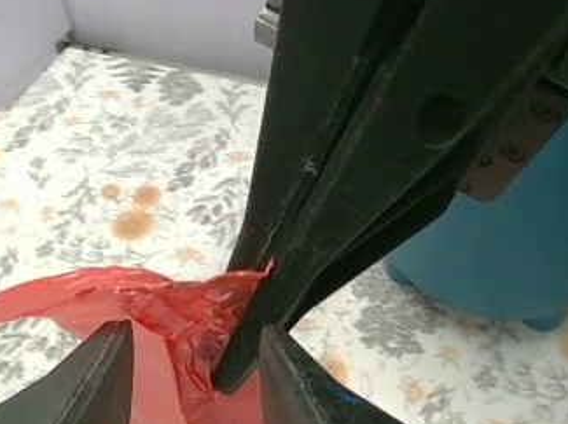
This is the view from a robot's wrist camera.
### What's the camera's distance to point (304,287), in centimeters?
roughly 14 cm

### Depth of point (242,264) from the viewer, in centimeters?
roughly 15 cm

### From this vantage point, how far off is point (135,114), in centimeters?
roughly 77 cm

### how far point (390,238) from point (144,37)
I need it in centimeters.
roughly 76 cm

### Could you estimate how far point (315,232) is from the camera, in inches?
roughly 5 in

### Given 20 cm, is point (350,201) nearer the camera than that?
yes

